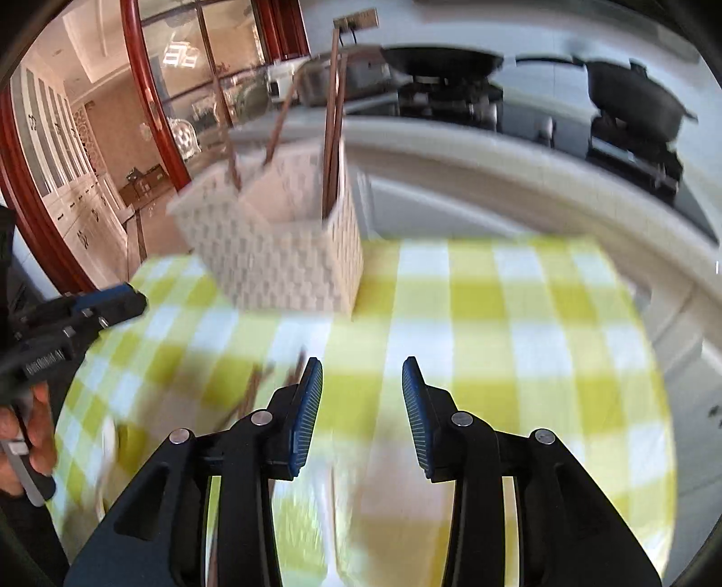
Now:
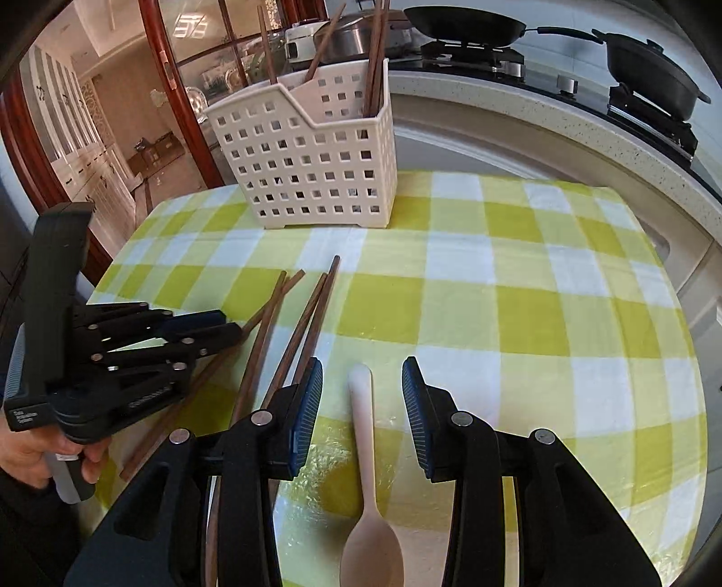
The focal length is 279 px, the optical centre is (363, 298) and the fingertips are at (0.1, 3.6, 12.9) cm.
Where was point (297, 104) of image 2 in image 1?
[252, 209]
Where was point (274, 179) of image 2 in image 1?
[241, 270]
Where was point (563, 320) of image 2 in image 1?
[518, 411]
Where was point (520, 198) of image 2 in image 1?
[488, 269]
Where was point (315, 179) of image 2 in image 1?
[278, 274]
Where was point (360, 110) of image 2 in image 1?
[320, 198]
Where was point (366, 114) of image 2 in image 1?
[324, 208]
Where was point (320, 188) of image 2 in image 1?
[284, 281]
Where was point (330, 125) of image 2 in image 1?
[286, 226]
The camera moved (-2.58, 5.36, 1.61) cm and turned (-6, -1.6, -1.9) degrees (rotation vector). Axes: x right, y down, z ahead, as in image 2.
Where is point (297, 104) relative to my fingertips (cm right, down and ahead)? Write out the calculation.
Match in image 1: (252, 209)
Lens distortion: too large to triangulate
Depth ~ 15.9 cm
Right of the camera ~ -4.7 cm
Down from the camera ~ -13.8 cm
Offset = (right, down, depth) - fingertips = (-4.7, -13.8, 15.9) - (0.1, 3.6, 12.9) = (-4.8, -17.4, 3.0) cm
Between the fingers? no
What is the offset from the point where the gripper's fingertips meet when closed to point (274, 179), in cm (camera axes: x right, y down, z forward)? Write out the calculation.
Match in image 1: (241, 270)
Lens distortion: too large to triangulate
Depth ~ 22.5 cm
Right of the camera ~ -7.9 cm
Down from the camera ~ -10.7 cm
Offset = (right, down, depth) - fingertips = (-7.9, -10.7, 22.5) - (0.1, 3.6, 12.9) = (-8.0, -14.3, 9.6) cm
Between the fingers? no
